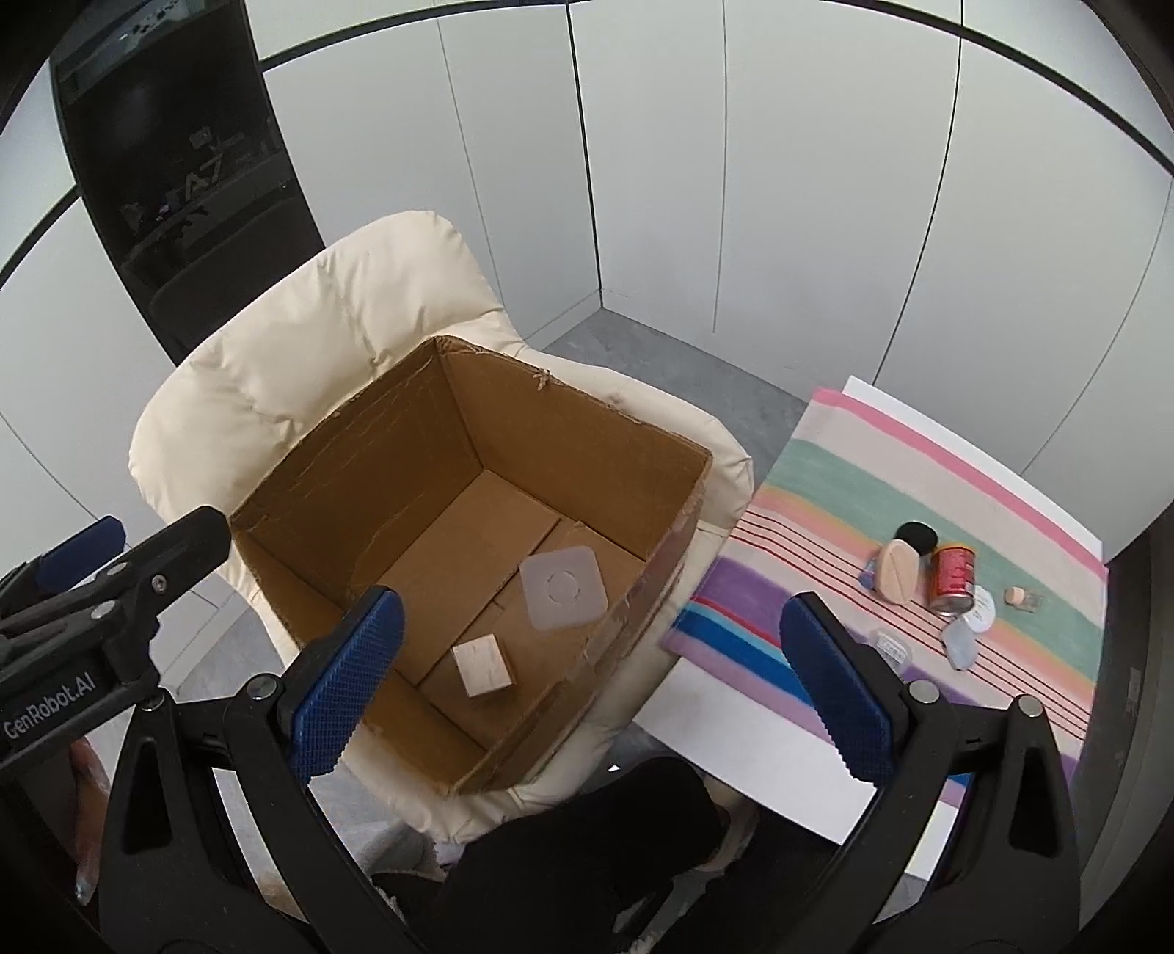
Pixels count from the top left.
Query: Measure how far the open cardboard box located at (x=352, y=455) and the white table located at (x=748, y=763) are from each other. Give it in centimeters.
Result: 46.7 centimeters
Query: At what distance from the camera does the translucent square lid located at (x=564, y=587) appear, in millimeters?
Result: 447 millimeters
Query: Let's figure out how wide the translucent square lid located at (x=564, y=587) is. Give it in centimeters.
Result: 8.1 centimeters
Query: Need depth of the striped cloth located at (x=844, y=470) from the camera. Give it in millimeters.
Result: 483 millimeters
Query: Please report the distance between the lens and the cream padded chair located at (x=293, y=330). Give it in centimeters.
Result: 43.1 centimeters
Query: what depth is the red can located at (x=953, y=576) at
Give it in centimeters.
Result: 33.6 centimeters
